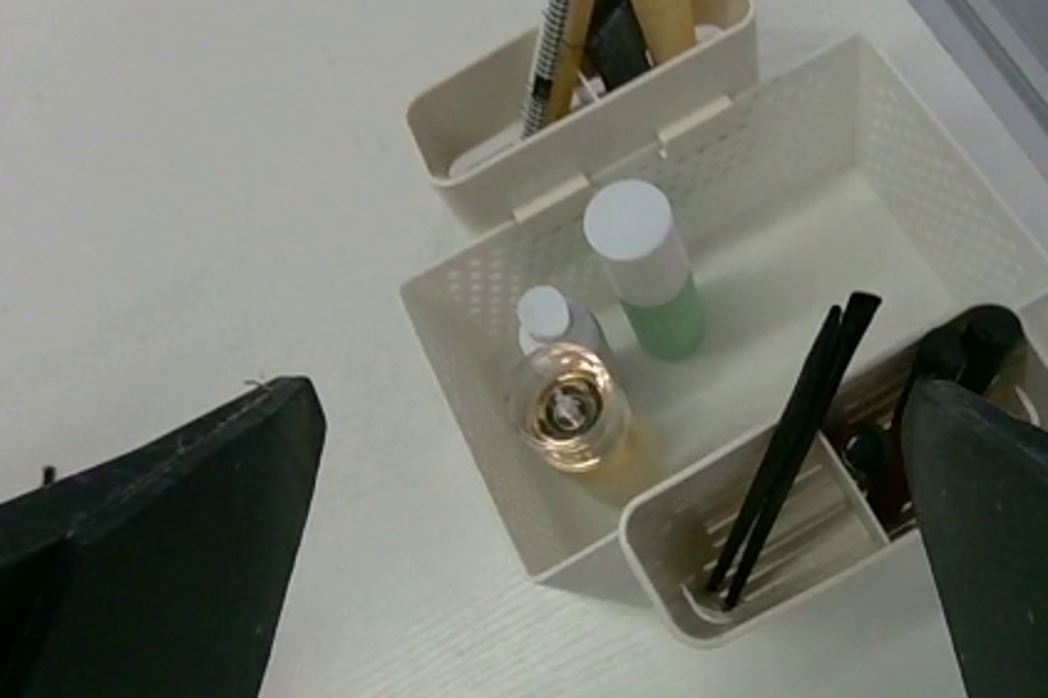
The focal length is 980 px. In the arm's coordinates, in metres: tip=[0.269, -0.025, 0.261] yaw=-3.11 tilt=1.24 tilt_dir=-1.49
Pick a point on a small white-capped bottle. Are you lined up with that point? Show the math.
Small white-capped bottle: pixel (547, 321)
Where the gripper would land if lowered straight down: (706, 539)
Offset right in the image ≈ -0.048 m
Offset up in the image ≈ 0.069 m
Image right, in the arm's axes = (cos(yaw), sin(yaw)) = (cos(-3.11), sin(-3.11)) = (-1.000, -0.032)
Image up, in the arm's axes = (-sin(yaw), cos(yaw)) = (0.032, -1.000)
Move = offset right * image right + offset up * image up = -0.048 * (-1.000, -0.032) + 0.069 * (0.032, -1.000) = (0.050, -0.067) m
New position = tip + move = (0.269, -0.025) + (0.050, -0.067) = (0.319, -0.092) m
Distance to move = sqrt(0.050^2 + (-0.067)^2) = 0.084 m
Lined up (within 0.02 m)? 0.084 >= 0.02, so no
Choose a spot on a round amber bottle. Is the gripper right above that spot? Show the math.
Round amber bottle: pixel (572, 411)
Where the gripper would land if lowered straight down: (706, 539)
Offset right in the image ≈ -0.040 m
Offset up in the image ≈ 0.038 m
Image right, in the arm's axes = (cos(yaw), sin(yaw)) = (cos(-3.11), sin(-3.11)) = (-1.000, -0.032)
Image up, in the arm's axes = (-sin(yaw), cos(yaw)) = (0.032, -1.000)
Move = offset right * image right + offset up * image up = -0.040 * (-1.000, -0.032) + 0.038 * (0.032, -1.000) = (0.041, -0.037) m
New position = tip + move = (0.269, -0.025) + (0.041, -0.037) = (0.310, -0.062) m
Distance to move = sqrt(0.041^2 + (-0.037)^2) = 0.055 m
Lined up (within 0.02 m)? 0.055 >= 0.02, so no
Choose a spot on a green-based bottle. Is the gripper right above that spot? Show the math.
Green-based bottle: pixel (654, 267)
Where the gripper would land if lowered straight down: (706, 539)
Offset right in the image ≈ -0.011 m
Offset up in the image ≈ 0.086 m
Image right, in the arm's axes = (cos(yaw), sin(yaw)) = (cos(-3.11), sin(-3.11)) = (-1.000, -0.032)
Image up, in the arm's axes = (-sin(yaw), cos(yaw)) = (0.032, -1.000)
Move = offset right * image right + offset up * image up = -0.011 * (-1.000, -0.032) + 0.086 * (0.032, -1.000) = (0.014, -0.086) m
New position = tip + move = (0.269, -0.025) + (0.014, -0.086) = (0.283, -0.111) m
Distance to move = sqrt(0.014^2 + (-0.086)^2) = 0.087 m
Lined up (within 0.02 m)? 0.087 >= 0.02, so no
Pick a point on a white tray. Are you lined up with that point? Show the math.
White tray: pixel (957, 167)
Where the gripper would land if lowered straight down: (706, 539)
Offset right in the image ≈ 0.095 m
Offset up in the image ≈ 0.124 m
Image right, in the arm's axes = (cos(yaw), sin(yaw)) = (cos(-3.11), sin(-3.11)) = (-1.000, -0.032)
Image up, in the arm's axes = (-sin(yaw), cos(yaw)) = (0.032, -1.000)
Move = offset right * image right + offset up * image up = 0.095 * (-1.000, -0.032) + 0.124 * (0.032, -1.000) = (-0.091, -0.127) m
New position = tip + move = (0.269, -0.025) + (-0.091, -0.127) = (0.178, -0.152) m
Distance to move = sqrt((-0.091)^2 + (-0.127)^2) = 0.156 m
Lined up (within 0.02 m)? 0.156 >= 0.02, so no
